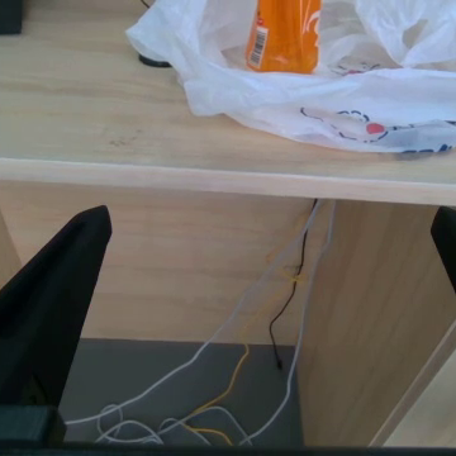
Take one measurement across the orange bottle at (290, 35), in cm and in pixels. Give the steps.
True size ≈ 5.7 cm
Edge pixels: (250, 34), (316, 37)
Apparent size = √((316 − 250)² + (37 − 34)²) = 66 px
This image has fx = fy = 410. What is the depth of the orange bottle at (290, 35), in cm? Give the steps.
Depth = focal length × true size ÷ apparent size = 410 × 5.7 ÷ 66 = 35.4 cm
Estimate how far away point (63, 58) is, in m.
0.41
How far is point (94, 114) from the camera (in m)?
0.33
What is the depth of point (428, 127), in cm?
31.0
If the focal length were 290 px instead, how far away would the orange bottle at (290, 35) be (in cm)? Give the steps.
Depth = focal length × true size ÷ apparent size = 290 × 5.7 ÷ 66 = 25.0 cm
